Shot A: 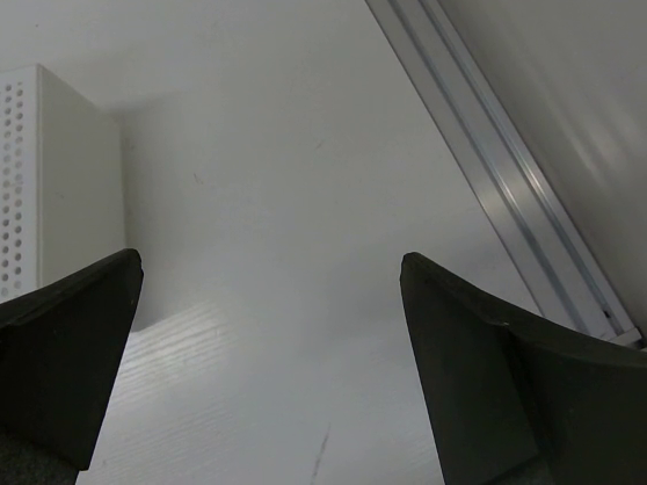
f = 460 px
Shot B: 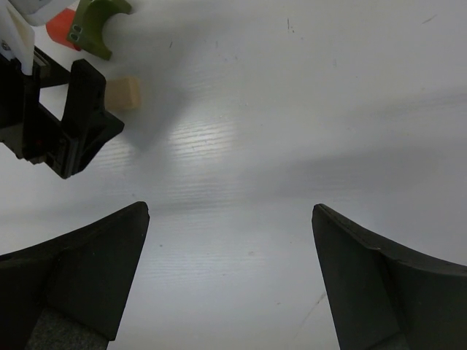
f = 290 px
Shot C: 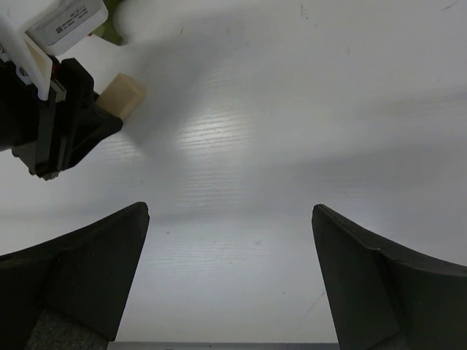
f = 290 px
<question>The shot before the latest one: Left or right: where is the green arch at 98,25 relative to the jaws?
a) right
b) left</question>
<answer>b)</answer>
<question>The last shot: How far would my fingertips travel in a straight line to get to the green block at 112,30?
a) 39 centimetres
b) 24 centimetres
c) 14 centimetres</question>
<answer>b)</answer>
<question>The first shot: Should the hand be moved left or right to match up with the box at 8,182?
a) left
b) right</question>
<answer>a)</answer>
